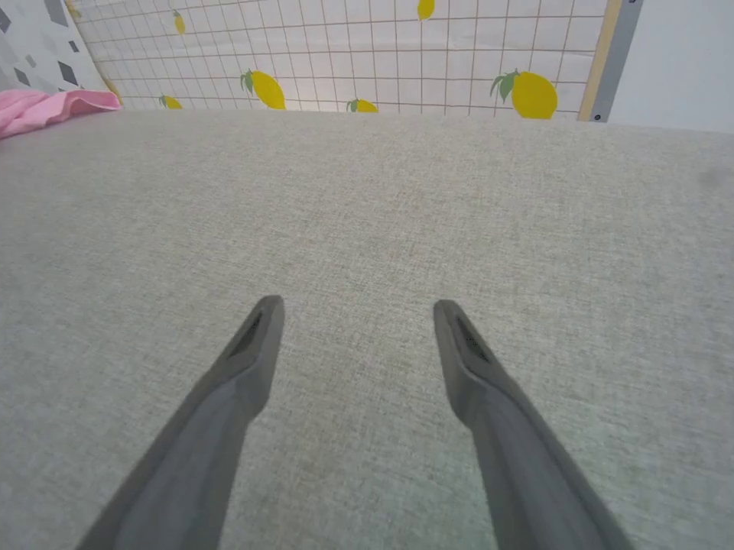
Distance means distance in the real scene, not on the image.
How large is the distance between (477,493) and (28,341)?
0.581 feet

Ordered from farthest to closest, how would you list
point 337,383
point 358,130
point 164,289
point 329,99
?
point 329,99, point 358,130, point 164,289, point 337,383

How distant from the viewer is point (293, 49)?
71.9cm

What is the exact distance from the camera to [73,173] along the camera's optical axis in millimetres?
256

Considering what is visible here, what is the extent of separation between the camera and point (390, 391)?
11.9 cm

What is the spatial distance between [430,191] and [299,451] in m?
0.140

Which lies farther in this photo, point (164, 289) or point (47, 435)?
point (164, 289)

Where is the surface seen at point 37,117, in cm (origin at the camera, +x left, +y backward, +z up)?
(34.6, -36.7, 16.7)

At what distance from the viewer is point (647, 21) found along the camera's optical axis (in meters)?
0.634

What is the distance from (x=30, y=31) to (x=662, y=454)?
1.459m

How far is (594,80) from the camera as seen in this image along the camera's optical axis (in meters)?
0.580

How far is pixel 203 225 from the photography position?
189 mm

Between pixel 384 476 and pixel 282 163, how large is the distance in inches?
7.47

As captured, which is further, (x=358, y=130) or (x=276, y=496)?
(x=358, y=130)

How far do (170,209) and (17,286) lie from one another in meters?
0.081

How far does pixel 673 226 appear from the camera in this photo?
168 mm

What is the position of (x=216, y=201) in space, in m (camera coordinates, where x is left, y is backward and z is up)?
(0.084, -0.207, 0.041)

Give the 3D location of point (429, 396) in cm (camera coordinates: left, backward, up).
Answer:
(-1.9, -11.8, -3.8)

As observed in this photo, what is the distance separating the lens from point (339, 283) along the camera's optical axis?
15.3 cm

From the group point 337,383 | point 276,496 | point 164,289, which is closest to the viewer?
point 276,496

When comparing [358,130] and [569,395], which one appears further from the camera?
[358,130]

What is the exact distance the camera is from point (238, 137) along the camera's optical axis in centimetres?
27.7

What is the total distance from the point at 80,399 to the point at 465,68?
696mm
